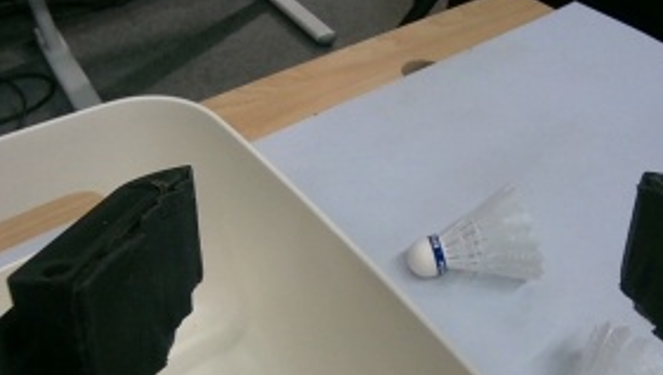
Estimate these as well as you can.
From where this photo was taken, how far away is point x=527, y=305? 0.324m
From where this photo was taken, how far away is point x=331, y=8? 1.870m
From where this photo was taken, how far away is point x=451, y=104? 0.468m
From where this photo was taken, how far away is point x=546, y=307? 0.323m
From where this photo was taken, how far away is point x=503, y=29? 0.607m
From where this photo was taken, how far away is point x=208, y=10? 1.819m
